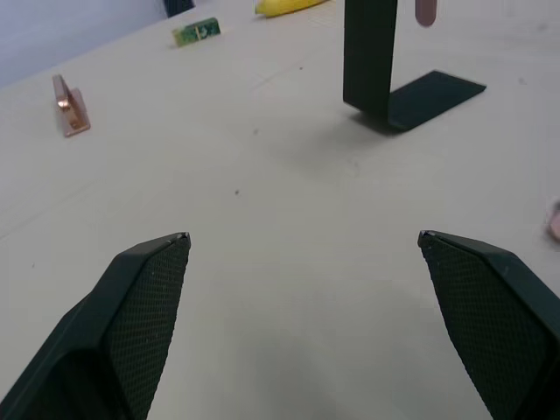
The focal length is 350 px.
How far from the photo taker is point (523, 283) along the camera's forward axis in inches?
2.58

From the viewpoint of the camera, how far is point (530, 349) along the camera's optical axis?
60 mm

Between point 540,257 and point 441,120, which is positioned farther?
point 441,120

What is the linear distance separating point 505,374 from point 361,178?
18.7 centimetres

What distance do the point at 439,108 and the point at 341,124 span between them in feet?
0.266

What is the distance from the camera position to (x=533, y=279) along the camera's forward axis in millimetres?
67

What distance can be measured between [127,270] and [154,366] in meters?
0.022

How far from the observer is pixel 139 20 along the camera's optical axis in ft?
2.625

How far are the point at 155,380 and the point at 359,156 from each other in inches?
8.77

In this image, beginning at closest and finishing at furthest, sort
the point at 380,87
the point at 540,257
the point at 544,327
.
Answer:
the point at 544,327, the point at 540,257, the point at 380,87

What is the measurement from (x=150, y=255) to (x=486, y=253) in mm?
74

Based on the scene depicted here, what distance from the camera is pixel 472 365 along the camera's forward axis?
76 mm

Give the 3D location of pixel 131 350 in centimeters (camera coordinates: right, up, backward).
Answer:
(-2.8, -2.6, -6.4)

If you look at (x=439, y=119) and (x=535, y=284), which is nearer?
(x=535, y=284)

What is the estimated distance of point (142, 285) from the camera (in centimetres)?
6.9

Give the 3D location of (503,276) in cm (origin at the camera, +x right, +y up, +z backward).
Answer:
(4.4, -1.3, -6.7)

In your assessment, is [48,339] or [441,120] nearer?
[48,339]

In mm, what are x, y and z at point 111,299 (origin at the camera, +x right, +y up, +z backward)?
(-31, -16, -63)

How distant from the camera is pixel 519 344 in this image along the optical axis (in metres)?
0.062

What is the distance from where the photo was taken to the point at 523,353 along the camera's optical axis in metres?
0.062

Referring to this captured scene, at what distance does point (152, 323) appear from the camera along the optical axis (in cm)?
7.3

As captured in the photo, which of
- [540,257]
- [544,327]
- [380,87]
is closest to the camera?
[544,327]

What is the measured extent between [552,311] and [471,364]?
0.025 m
